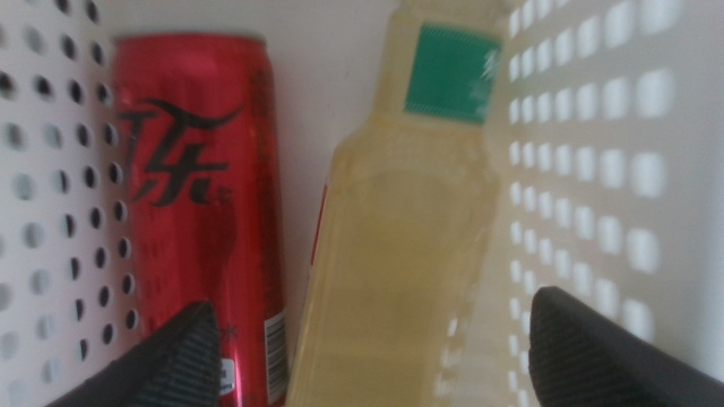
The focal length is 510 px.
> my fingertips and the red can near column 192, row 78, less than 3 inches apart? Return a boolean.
False
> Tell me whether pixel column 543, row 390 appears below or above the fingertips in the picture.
Pixel column 543, row 390 appears below the fingertips in the picture.
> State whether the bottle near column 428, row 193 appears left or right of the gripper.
The bottle near column 428, row 193? right.
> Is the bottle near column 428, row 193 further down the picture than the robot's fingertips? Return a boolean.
False.
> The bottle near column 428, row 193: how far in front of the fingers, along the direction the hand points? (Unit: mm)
About 96 millimetres along the axis.
